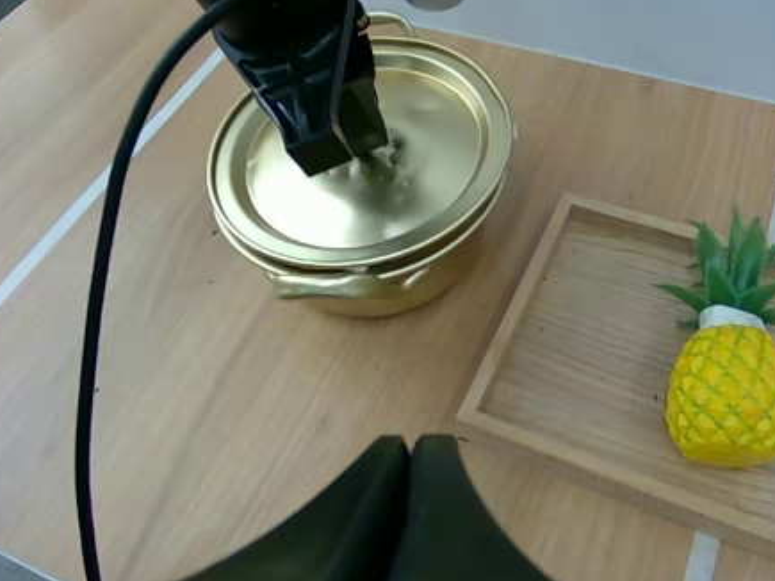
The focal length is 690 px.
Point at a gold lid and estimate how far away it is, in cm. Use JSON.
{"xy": [398, 200], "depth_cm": 36.2}
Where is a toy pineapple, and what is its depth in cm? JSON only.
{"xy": [733, 409], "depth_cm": 29.6}
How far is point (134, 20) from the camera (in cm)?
58.6
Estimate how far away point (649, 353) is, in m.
0.375
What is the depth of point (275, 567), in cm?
7.0
